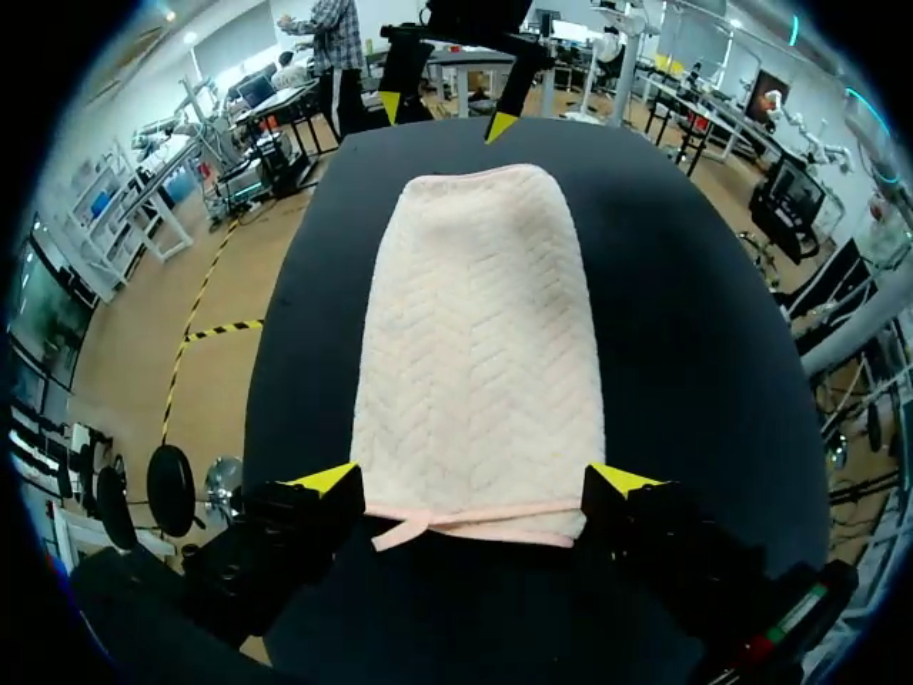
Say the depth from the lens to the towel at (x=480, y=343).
~22 centimeters

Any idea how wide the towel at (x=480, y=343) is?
~18 centimeters

